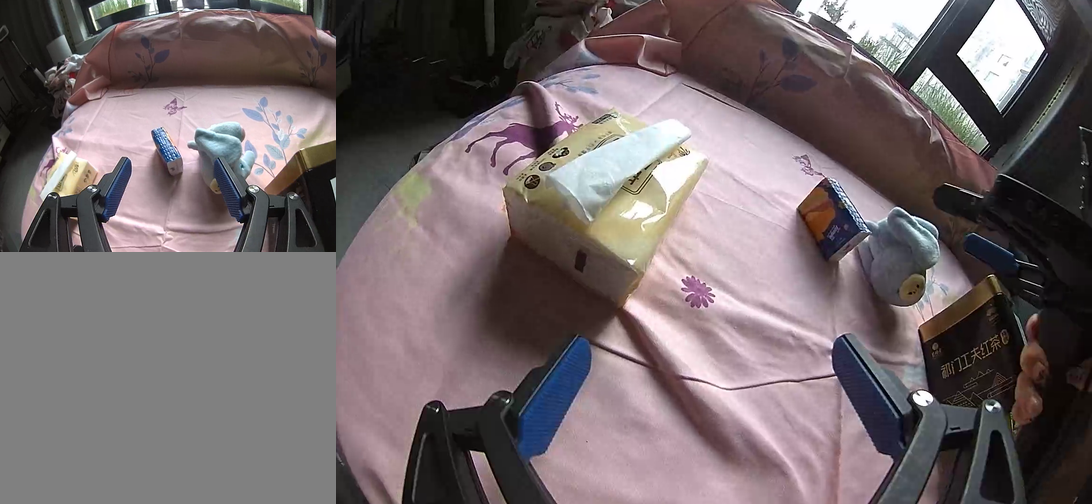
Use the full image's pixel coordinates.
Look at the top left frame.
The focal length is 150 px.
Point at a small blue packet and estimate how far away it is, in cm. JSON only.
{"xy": [167, 154], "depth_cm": 22.2}
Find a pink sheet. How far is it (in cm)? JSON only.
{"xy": [222, 100], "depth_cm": 35.8}
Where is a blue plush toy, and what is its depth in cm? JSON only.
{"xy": [222, 146], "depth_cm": 17.9}
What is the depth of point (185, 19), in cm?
39.1
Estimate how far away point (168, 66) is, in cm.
45.3
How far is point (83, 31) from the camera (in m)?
0.911
